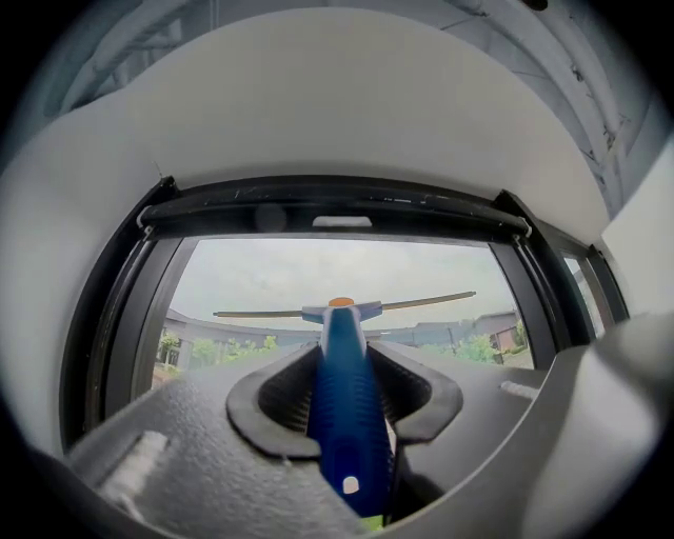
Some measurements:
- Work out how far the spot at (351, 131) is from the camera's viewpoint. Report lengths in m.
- 0.228 meters
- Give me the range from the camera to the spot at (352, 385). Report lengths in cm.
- 6.8 centimeters
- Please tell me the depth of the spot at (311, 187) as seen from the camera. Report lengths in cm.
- 20.2 centimeters
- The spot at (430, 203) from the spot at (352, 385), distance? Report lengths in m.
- 0.242 meters
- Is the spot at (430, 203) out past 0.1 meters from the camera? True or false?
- True
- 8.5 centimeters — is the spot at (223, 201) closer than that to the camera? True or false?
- False
